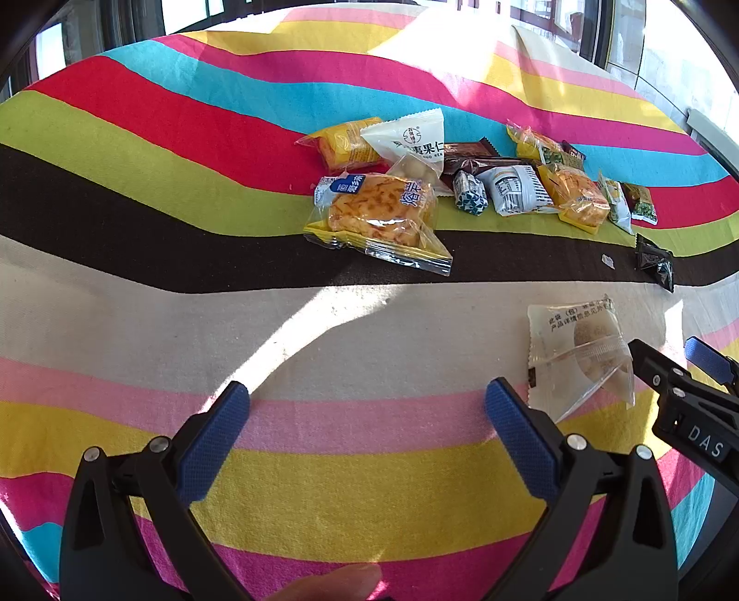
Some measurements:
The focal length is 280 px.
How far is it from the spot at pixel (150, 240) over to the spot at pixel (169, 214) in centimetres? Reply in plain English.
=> The segment joining the spot at pixel (150, 240) and the spot at pixel (169, 214) has a length of 2.0 centimetres.
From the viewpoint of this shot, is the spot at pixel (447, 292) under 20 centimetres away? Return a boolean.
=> true
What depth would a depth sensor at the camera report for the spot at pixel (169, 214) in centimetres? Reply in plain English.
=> The spot at pixel (169, 214) appears at a camera distance of 13.5 centimetres.
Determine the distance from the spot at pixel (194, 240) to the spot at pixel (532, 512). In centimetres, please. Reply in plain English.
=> As the crow flies, the spot at pixel (194, 240) to the spot at pixel (532, 512) is 22.7 centimetres.
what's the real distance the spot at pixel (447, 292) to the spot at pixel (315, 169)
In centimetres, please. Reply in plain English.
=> The 3D distance between the spot at pixel (447, 292) and the spot at pixel (315, 169) comes to 14.2 centimetres.
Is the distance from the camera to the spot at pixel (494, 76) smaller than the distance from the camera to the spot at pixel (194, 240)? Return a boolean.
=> false
